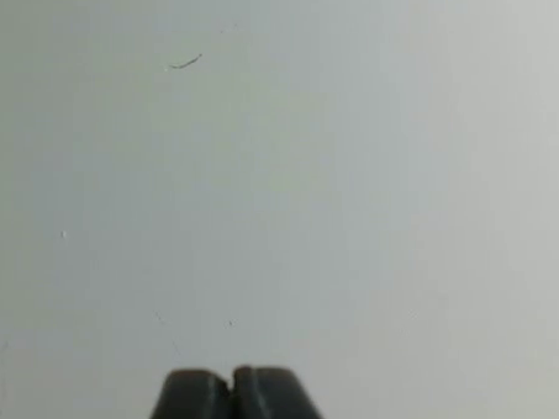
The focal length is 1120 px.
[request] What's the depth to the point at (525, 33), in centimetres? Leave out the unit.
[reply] 63.8
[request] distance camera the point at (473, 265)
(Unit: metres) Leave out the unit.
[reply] 0.660
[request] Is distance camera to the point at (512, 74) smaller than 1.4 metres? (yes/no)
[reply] yes
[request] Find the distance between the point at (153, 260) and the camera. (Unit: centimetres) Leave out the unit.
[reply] 64.1
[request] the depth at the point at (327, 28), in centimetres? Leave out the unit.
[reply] 62.6
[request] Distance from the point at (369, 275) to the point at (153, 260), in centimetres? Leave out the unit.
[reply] 12.5
